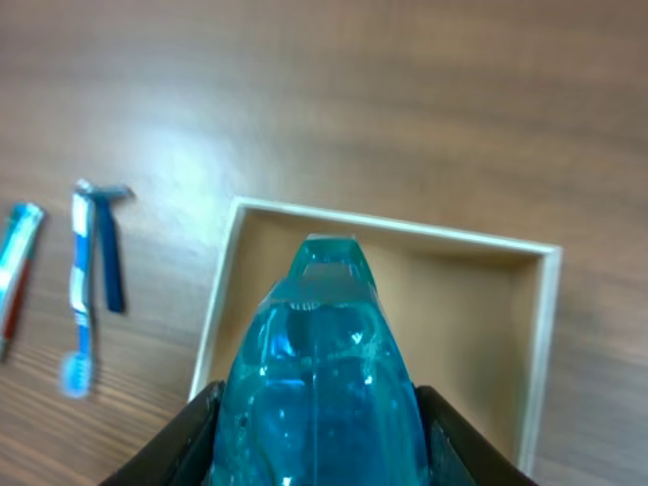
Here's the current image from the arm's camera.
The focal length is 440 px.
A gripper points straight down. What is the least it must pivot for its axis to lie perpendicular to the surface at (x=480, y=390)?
3 degrees.
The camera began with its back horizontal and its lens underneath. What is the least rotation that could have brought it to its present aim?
14 degrees.
